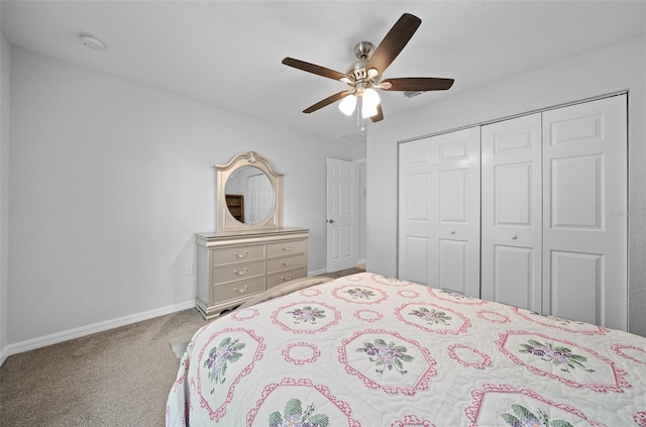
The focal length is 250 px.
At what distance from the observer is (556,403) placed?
2.16 feet

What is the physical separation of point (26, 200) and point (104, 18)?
4.95 ft

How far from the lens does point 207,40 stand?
5.97 feet

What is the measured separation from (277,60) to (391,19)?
93 cm

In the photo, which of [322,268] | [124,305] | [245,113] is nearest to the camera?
[124,305]

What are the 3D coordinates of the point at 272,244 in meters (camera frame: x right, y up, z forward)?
(-0.63, -0.39, 3.05)

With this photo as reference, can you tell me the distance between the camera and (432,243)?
9.47 feet

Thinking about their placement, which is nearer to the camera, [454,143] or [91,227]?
[91,227]

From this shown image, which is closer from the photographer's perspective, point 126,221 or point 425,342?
point 425,342

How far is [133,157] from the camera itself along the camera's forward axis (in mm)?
2424

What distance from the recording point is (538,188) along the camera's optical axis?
7.24ft

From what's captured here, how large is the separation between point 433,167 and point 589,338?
2.15m

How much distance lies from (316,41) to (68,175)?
2.34m

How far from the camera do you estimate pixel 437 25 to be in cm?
166

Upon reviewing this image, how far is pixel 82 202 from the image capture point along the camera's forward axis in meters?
2.17

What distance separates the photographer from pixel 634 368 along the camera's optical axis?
0.80 metres

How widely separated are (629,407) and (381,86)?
1777 mm

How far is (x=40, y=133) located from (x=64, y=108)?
0.28 metres

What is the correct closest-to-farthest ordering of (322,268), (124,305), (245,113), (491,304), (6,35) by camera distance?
1. (491,304)
2. (6,35)
3. (124,305)
4. (245,113)
5. (322,268)

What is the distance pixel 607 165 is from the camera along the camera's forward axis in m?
1.91

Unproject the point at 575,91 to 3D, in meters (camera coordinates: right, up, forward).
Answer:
(2.05, 0.99, 2.01)

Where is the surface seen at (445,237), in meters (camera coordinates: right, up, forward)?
(1.38, -0.27, 2.78)

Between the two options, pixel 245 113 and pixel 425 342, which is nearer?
pixel 425 342
